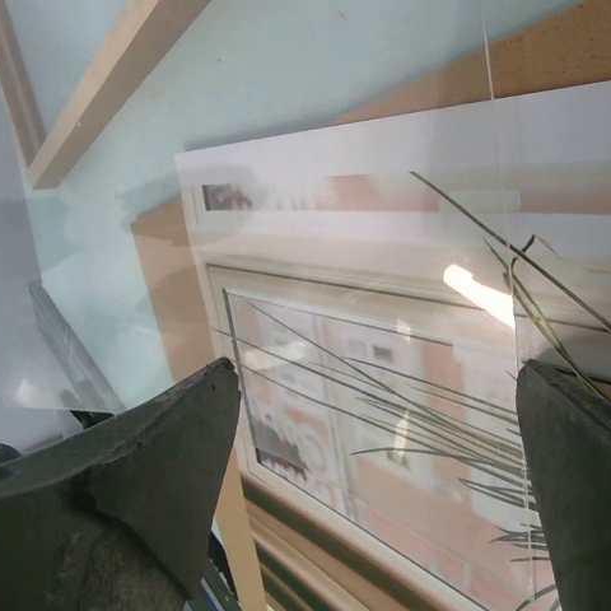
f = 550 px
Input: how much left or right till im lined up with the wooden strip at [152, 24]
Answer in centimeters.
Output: 10.2 centimetres to the left.
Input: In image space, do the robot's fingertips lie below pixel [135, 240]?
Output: Yes.
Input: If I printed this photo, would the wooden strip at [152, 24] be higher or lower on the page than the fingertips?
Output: Higher.
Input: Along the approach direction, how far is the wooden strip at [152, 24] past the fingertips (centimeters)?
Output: About 17.0 centimetres.
